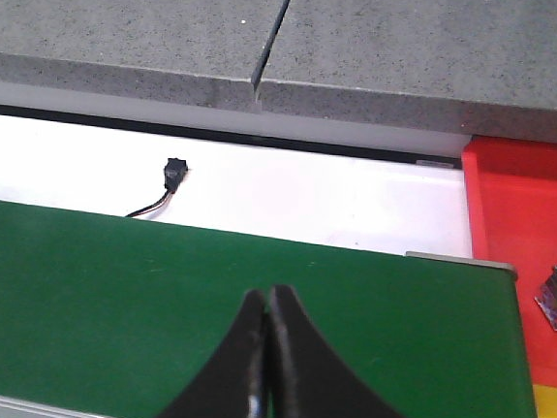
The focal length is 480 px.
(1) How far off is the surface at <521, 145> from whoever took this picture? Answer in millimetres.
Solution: 481 millimetres
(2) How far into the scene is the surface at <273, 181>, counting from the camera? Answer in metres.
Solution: 0.507 metres
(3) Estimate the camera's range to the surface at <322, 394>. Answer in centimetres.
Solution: 7.1 centimetres
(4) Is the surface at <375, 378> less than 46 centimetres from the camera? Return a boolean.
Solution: True
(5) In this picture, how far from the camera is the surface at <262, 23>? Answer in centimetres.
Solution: 53.7 centimetres
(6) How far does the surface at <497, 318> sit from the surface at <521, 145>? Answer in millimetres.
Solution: 224 millimetres
